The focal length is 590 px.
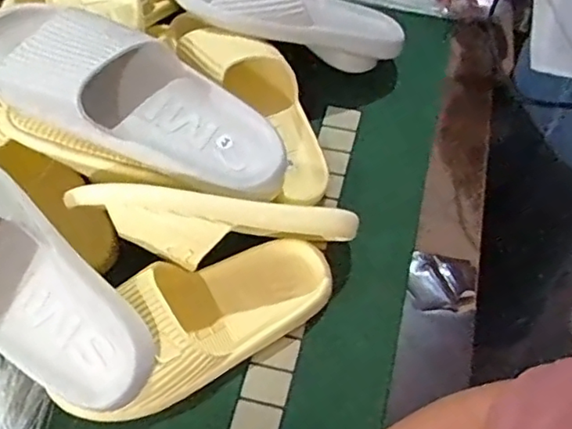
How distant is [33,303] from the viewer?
49.0cm

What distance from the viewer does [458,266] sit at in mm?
567

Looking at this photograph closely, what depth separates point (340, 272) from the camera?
0.569 meters

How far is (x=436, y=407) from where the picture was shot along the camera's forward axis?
0.421 metres

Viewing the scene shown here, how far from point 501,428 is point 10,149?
471mm

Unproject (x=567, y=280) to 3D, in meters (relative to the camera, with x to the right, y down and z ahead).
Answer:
(0.603, 0.141, 1.239)

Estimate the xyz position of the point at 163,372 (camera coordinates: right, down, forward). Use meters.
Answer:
(-0.097, 0.126, 0.481)

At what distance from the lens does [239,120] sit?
542mm

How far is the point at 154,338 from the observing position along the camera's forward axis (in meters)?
0.483

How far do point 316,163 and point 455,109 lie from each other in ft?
0.618

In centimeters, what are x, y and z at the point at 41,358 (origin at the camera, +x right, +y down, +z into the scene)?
(-19.3, 11.5, 48.4)

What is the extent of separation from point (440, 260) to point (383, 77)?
0.245 m

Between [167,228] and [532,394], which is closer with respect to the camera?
[532,394]

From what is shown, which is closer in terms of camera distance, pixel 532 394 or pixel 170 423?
pixel 532 394

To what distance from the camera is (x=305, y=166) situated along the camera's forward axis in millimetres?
605

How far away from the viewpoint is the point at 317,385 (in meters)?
0.515

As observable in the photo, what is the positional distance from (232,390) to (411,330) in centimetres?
16.7

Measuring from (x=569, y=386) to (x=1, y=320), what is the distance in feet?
1.412

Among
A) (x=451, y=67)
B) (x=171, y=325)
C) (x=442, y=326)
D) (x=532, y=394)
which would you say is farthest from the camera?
(x=451, y=67)

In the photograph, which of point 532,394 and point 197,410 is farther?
point 197,410

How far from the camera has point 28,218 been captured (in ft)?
1.614

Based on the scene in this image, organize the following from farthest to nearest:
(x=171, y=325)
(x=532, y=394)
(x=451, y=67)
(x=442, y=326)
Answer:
(x=451, y=67) → (x=442, y=326) → (x=171, y=325) → (x=532, y=394)

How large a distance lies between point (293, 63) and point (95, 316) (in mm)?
344
